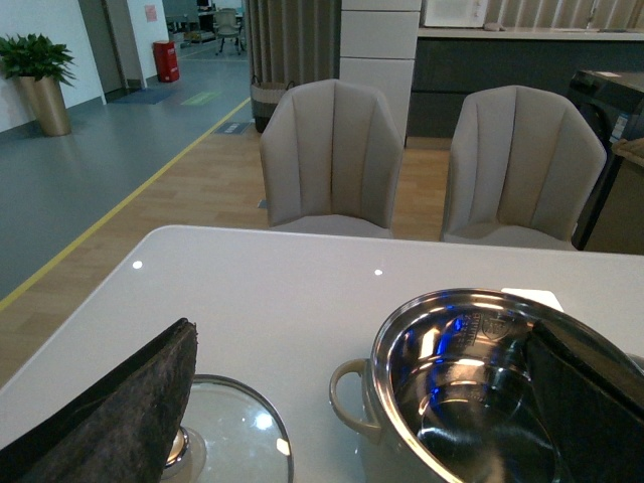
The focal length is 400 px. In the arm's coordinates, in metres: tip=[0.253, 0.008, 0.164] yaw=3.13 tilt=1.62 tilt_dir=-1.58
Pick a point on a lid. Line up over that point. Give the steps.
Lid: pixel (242, 422)
Going straight down, the gripper lands: below the picture
Offset right in the picture ~ -0.093 m
Offset up in the picture ~ 0.239 m
Picture right, in the arm's axes = (cos(yaw), sin(yaw)) = (cos(3.13), sin(3.13)) = (-1.000, 0.012)
Picture up, in the arm's axes = (-sin(yaw), cos(yaw)) = (-0.012, -1.000)
Move = offset right * picture right + offset up * picture up = -0.093 * (-1.000, 0.012) + 0.239 * (-0.012, -1.000) = (0.090, -0.240) m
Goal = tip + move = (0.253, 0.008) + (0.090, -0.240) = (0.343, -0.232) m
Distance to move = sqrt(0.090**2 + (-0.240)**2) = 0.256 m
Lined up to begin with (within 0.02 m)? 0.256 >= 0.02, so no
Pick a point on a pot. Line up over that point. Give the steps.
Pot: pixel (387, 353)
Going straight down, the gripper lands: below the picture
Offset right in the picture ~ 0.057 m
Offset up in the picture ~ 0.205 m
Picture right, in the arm's axes = (cos(yaw), sin(yaw)) = (cos(3.13), sin(3.13)) = (-1.000, 0.012)
Picture up, in the arm's axes = (-sin(yaw), cos(yaw)) = (-0.012, -1.000)
Move = offset right * picture right + offset up * picture up = 0.057 * (-1.000, 0.012) + 0.205 * (-0.012, -1.000) = (-0.059, -0.204) m
Goal = tip + move = (0.253, 0.008) + (-0.059, -0.204) = (0.194, -0.196) m
Distance to move = sqrt((-0.059)**2 + (-0.204)**2) = 0.212 m
Lined up to begin with (within 0.02 m)? 0.212 >= 0.02, so no
